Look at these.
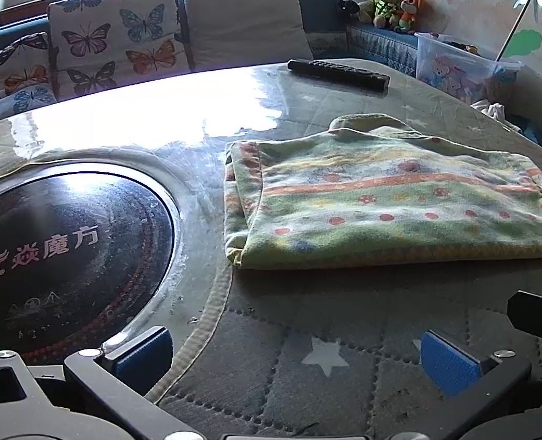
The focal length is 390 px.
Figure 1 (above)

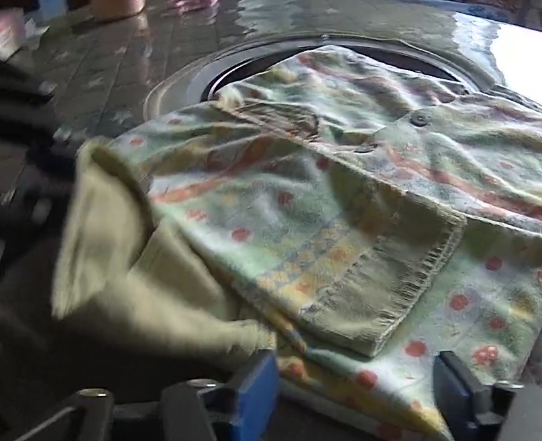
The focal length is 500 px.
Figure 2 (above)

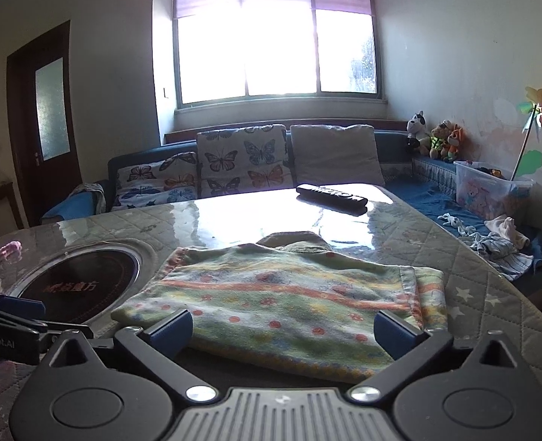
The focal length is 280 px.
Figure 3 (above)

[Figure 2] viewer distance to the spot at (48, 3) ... 404.6 cm
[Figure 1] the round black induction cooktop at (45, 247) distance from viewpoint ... 25.9 cm
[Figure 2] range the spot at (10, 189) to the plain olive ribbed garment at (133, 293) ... 20.6 cm
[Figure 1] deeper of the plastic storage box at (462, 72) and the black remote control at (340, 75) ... the plastic storage box
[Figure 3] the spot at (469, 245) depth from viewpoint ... 91.7 cm
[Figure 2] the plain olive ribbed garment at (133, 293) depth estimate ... 18.8 cm
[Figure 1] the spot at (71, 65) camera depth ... 142.8 cm
